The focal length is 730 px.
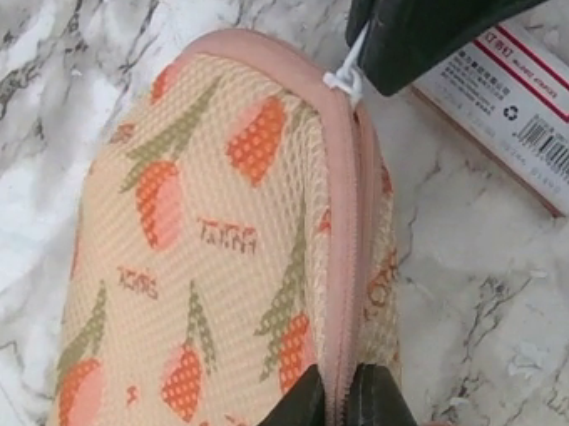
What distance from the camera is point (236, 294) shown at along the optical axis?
172mm

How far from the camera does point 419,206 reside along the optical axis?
260 mm

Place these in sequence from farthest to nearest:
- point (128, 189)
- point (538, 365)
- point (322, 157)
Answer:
point (538, 365) → point (128, 189) → point (322, 157)

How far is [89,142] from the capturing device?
0.942 feet

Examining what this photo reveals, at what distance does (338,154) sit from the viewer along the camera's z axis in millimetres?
151

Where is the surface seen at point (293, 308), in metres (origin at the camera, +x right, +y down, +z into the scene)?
(0.002, 0.021, 0.158)

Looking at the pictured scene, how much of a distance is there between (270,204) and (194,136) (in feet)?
0.106

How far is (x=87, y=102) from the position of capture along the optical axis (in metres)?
0.287

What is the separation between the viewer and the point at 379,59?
154 millimetres

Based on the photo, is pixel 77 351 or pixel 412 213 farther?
pixel 412 213

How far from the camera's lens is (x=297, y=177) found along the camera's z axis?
162mm

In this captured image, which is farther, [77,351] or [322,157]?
[77,351]

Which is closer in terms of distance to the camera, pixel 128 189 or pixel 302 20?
pixel 128 189

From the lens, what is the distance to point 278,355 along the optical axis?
0.524ft

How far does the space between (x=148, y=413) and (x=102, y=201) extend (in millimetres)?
61

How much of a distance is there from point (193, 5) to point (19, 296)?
12.9cm

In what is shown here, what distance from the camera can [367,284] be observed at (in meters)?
0.142

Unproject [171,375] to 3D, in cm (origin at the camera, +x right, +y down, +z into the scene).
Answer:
(-2.8, 4.2, 18.7)

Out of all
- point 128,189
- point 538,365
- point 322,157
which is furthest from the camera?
point 538,365

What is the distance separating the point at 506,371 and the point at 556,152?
8.0cm

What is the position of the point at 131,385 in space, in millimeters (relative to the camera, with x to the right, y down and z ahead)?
(-41, 47, 198)

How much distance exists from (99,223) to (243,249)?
0.194 ft

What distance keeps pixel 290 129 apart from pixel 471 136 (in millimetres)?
99
